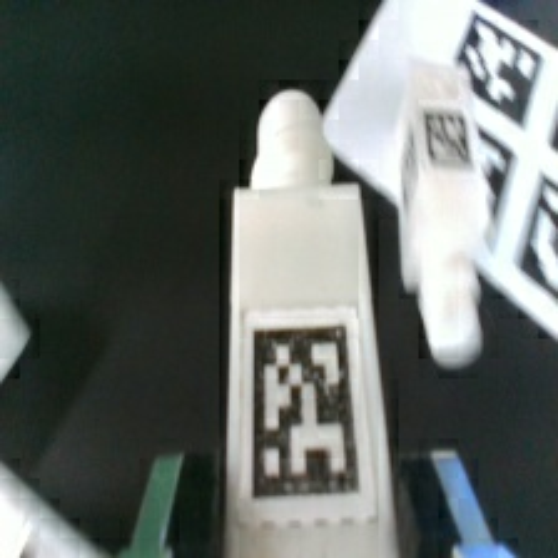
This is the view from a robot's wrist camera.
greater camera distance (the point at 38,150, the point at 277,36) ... point at 277,36
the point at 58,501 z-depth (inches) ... 6.2
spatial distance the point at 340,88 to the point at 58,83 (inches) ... 6.7
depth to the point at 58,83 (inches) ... 9.3
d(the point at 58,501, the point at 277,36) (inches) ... 7.5
